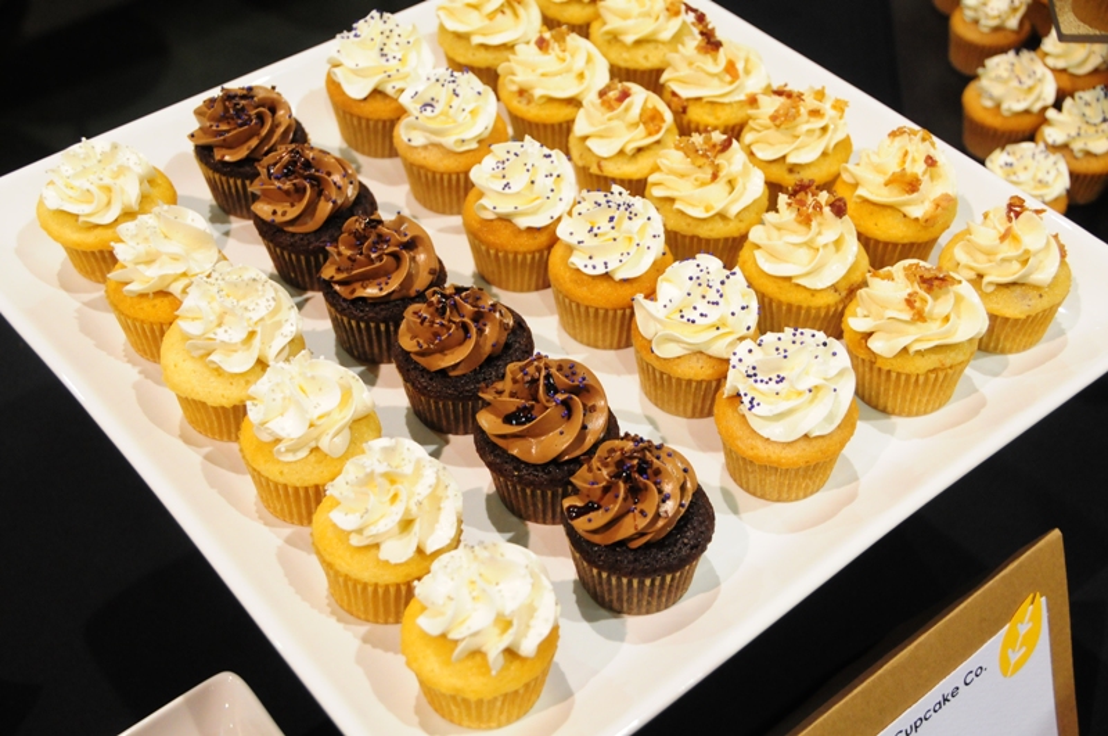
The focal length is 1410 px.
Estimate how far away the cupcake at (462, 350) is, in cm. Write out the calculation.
Endpoints: (508, 307), (420, 421)
Actual size ~ 5.4 cm
Apparent size = sqrt((508 - 420)**2 + (421 - 307)**2) = 144 px
Depth = focal length * actual size / apparent size = 1410 * 5.4 / 144 = 52.9 cm
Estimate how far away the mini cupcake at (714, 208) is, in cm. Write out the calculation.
Endpoints: (728, 136), (728, 268)
Actual size ~ 5.6 cm
Apparent size = 268 - 136 = 132 px
Depth = focal length * actual size / apparent size = 1410 * 5.6 / 132 = 59.8 cm
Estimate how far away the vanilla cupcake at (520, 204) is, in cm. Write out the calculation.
Endpoints: (526, 137), (526, 292)
Actual size ~ 6.4 cm
Apparent size = 292 - 137 = 155 px
Depth = focal length * actual size / apparent size = 1410 * 6.4 / 155 = 58.2 cm
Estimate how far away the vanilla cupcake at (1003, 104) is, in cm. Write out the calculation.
Endpoints: (1034, 52), (977, 157)
Actual size ~ 6.4 cm
Apparent size = sqrt((1034 - 977)**2 + (157 - 52)**2) = 119 px
Depth = focal length * actual size / apparent size = 1410 * 6.4 / 119 = 75.8 cm
